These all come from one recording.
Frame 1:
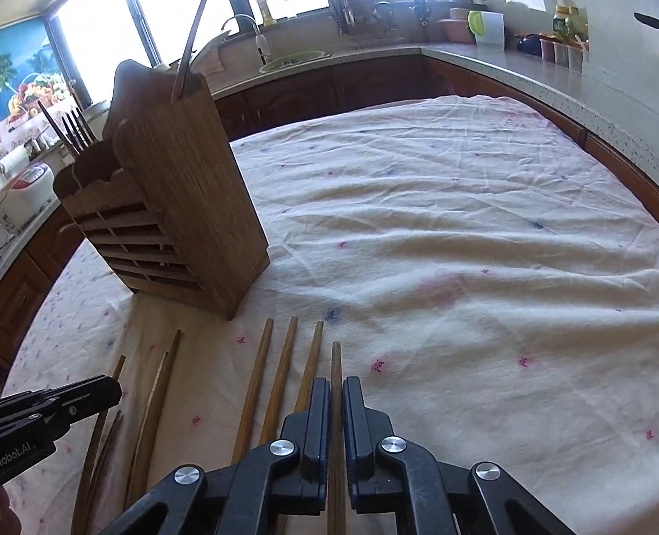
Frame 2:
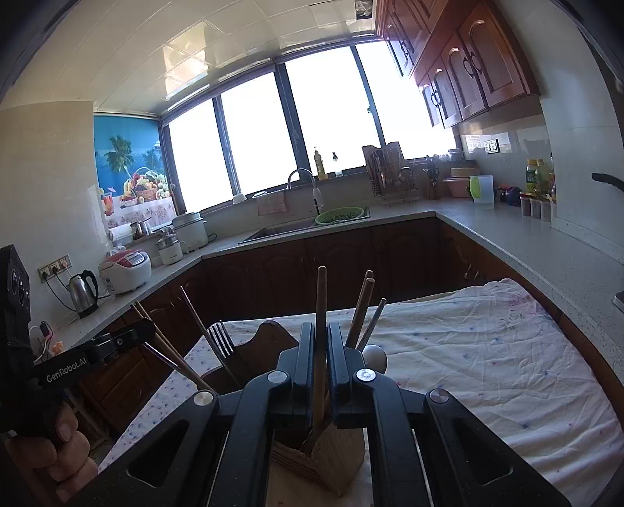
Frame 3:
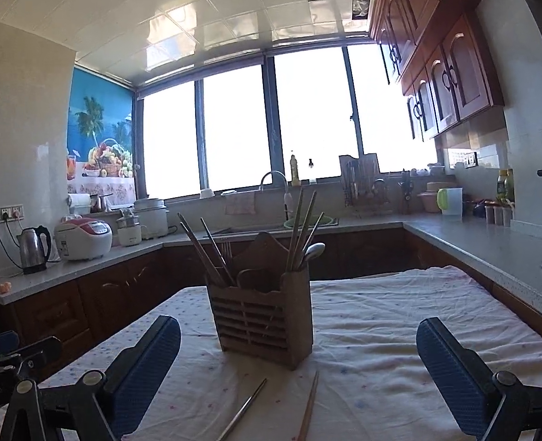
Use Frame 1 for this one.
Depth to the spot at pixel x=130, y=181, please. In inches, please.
about 5.0 inches
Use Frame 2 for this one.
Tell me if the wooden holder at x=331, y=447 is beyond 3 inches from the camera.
yes
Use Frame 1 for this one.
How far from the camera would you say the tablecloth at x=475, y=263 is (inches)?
about 7.0 inches
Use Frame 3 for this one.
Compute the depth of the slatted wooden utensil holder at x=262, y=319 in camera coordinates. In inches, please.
about 14.7 inches
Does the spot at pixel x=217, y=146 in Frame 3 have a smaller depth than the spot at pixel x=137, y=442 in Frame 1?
no
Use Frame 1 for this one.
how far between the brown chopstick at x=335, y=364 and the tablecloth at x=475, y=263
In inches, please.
about 4.2 inches
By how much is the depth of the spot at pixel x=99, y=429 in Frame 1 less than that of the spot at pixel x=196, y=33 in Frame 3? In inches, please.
65.1 inches
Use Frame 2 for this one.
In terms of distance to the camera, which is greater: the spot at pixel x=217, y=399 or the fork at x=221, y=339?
the fork at x=221, y=339
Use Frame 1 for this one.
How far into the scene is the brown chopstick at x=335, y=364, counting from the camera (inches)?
about 5.9 inches
